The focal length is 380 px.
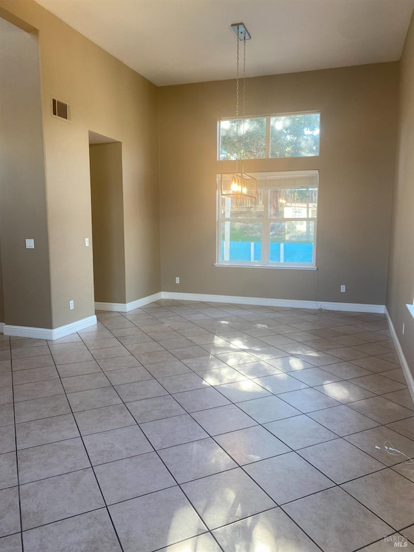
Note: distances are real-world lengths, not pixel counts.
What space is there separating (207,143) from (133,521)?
5502 millimetres

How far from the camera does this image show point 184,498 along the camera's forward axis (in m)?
1.84

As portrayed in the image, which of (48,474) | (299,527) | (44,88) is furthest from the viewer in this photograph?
(44,88)

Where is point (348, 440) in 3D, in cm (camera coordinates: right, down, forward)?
(86, 100, 234)

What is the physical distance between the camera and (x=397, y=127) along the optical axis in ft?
16.9

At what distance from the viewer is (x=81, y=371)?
3.47 metres

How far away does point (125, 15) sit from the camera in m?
4.06

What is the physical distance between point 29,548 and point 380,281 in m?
5.31

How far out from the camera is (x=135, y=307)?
5977mm

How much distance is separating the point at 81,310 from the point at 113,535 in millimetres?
3441

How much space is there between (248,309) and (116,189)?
2658mm

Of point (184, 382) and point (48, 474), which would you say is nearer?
point (48, 474)

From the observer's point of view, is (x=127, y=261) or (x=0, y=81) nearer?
(x=0, y=81)

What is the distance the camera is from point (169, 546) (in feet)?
5.13

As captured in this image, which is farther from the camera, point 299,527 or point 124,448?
point 124,448

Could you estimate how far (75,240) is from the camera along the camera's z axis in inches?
181

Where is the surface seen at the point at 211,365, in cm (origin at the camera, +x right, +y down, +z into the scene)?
(5, 85, 362)

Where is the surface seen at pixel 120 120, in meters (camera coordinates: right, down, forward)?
(-1.20, -2.16, 5.36)

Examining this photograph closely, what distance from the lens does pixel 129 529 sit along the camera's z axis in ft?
5.42

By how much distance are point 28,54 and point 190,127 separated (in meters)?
2.76

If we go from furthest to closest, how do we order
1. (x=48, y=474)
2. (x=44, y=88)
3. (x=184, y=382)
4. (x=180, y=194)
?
1. (x=180, y=194)
2. (x=44, y=88)
3. (x=184, y=382)
4. (x=48, y=474)

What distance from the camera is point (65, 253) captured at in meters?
4.45

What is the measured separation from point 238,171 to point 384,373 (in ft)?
12.6
